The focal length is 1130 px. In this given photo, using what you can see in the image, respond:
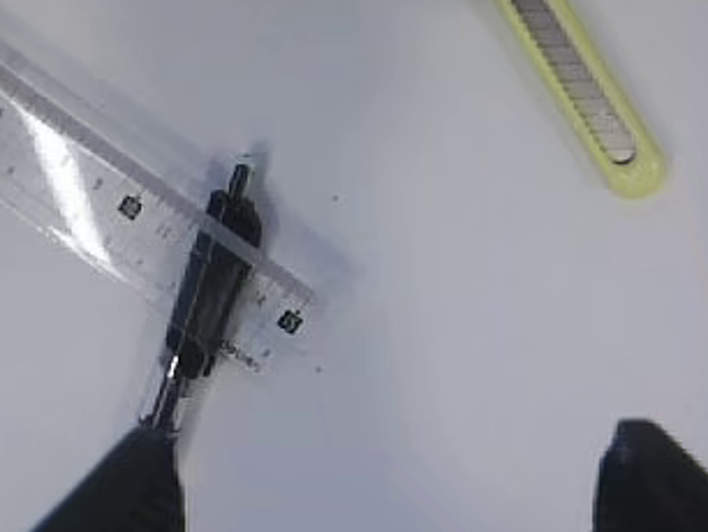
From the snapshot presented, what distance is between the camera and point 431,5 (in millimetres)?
279

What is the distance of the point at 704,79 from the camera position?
0.275 m

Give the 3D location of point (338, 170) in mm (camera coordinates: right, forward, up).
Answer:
(-4, 292, 25)

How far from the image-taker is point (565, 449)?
0.303m

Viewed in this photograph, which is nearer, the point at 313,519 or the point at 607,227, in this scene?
the point at 607,227

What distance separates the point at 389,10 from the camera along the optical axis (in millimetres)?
281

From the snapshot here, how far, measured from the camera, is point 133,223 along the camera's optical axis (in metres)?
0.291

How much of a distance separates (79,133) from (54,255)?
0.119 ft

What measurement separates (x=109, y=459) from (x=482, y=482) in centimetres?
21.0

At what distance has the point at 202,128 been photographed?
294 millimetres

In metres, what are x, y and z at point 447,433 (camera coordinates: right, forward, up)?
(0.025, 0.306, -0.045)

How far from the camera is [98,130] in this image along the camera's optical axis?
0.971ft

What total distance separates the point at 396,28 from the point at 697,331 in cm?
10.9

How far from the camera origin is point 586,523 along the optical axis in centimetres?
30.7

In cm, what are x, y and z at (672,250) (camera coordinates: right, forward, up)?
(8.1, 28.6, 0.4)

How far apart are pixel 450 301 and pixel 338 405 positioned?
42 millimetres

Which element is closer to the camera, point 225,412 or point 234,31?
point 234,31

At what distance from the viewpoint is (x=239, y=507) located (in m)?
0.318

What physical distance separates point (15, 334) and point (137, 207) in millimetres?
55

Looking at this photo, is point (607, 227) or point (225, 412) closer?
point (607, 227)

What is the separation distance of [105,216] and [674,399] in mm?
154
